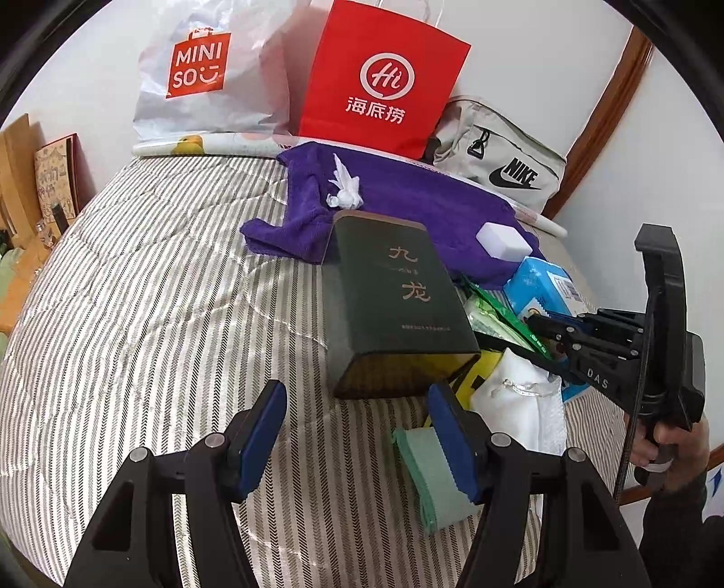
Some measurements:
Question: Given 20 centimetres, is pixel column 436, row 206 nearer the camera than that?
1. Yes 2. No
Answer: 2

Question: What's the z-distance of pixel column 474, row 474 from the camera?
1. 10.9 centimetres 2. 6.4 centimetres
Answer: 2

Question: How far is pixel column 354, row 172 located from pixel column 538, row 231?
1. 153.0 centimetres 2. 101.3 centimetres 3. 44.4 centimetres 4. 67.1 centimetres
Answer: 3

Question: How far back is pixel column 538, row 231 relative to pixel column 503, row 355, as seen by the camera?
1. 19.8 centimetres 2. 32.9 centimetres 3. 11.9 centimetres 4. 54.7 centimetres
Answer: 2

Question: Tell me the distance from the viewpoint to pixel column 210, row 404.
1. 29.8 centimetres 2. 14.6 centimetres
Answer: 2

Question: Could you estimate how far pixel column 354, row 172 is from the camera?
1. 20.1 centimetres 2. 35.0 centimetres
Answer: 2

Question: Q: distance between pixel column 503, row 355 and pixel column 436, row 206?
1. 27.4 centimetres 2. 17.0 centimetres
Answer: 1

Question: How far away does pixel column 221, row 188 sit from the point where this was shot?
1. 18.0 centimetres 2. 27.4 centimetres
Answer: 2

